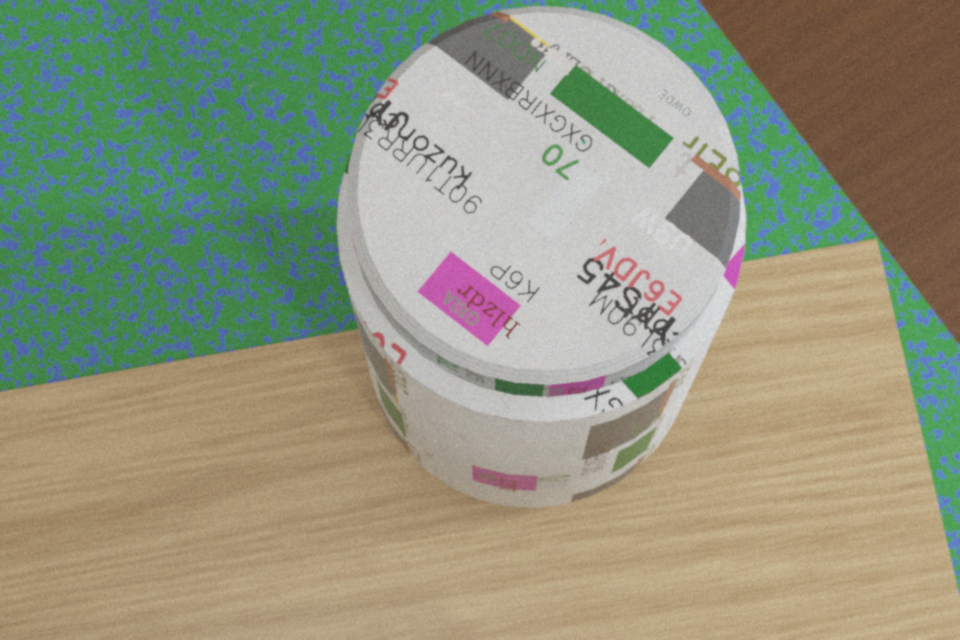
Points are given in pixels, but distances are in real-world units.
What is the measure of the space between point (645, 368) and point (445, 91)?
0.193 ft

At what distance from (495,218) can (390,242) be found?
0.060 feet

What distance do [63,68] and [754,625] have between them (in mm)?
209

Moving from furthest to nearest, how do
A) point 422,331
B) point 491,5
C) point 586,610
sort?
point 491,5
point 586,610
point 422,331

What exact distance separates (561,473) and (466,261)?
0.278 ft

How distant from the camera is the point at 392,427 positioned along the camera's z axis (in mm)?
463

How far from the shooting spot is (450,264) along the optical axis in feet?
1.151

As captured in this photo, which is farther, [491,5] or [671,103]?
[491,5]

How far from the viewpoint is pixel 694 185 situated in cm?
35.4

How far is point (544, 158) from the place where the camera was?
355 millimetres

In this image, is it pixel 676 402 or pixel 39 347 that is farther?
pixel 39 347

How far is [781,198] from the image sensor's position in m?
0.490

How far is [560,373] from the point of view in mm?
347

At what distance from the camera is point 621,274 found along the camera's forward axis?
1.150ft

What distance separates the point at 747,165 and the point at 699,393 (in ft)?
0.186

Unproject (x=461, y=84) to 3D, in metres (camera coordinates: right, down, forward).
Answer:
(-0.003, -0.041, 0.358)

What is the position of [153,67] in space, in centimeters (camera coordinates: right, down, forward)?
(-7.8, -6.0, 49.8)

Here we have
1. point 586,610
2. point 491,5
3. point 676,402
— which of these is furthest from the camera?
point 491,5

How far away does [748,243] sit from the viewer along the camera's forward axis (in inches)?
19.20

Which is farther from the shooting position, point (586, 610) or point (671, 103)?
point (586, 610)

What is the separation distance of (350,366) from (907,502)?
13.1 centimetres

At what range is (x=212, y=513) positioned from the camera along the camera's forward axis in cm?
47.2

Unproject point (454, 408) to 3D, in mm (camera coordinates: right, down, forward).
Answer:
(-5, 16, 372)
